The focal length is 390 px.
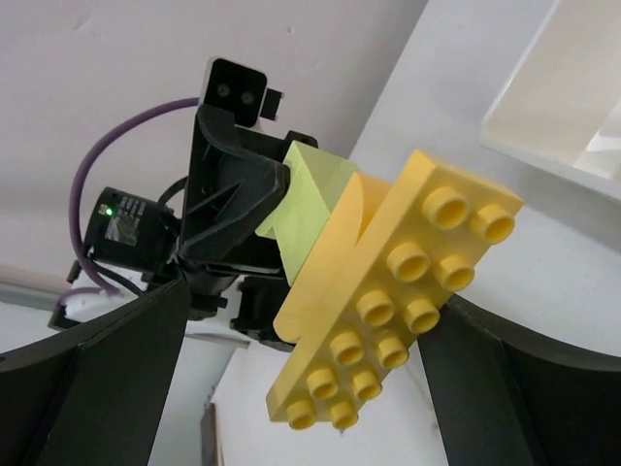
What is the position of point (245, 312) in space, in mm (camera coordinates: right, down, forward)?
(-77, 87, 437)

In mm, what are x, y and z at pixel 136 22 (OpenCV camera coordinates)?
(-250, -303, 539)

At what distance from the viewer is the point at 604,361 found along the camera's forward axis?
0.068m

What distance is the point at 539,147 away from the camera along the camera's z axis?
0.919 feet

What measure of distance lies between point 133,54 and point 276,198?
0.534 metres

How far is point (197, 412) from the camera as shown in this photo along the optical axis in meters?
0.975

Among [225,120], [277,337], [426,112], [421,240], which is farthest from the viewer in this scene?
[426,112]

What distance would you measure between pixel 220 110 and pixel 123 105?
0.428 m

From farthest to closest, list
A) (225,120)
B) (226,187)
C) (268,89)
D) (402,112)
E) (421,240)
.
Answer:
1. (402,112)
2. (268,89)
3. (225,120)
4. (226,187)
5. (421,240)

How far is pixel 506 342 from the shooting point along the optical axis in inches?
3.23

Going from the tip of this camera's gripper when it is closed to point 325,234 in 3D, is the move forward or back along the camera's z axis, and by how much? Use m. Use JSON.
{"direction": "back", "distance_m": 0.031}

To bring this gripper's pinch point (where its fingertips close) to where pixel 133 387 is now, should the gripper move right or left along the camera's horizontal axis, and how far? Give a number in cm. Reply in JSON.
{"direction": "left", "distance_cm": 4.3}

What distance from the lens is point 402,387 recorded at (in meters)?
0.392

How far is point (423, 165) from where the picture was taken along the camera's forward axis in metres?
0.080

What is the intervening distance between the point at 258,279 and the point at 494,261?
249mm

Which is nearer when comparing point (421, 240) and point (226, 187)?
point (421, 240)

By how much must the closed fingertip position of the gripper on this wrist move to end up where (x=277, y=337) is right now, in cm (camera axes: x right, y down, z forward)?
(-3.3, 9.2, 27.1)

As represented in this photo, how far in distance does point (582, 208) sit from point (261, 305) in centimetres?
31.4

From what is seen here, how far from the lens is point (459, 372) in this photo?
3.94 inches

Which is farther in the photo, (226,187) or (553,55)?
(553,55)

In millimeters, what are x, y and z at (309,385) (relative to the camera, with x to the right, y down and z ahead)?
(-1, 42, 107)

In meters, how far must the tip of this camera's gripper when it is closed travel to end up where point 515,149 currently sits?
0.175

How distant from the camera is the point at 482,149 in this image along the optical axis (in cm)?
39.1

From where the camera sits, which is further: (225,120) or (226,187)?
(225,120)

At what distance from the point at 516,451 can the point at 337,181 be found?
0.325 ft

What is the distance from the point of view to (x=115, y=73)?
1.836 feet

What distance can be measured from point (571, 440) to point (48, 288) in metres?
0.808
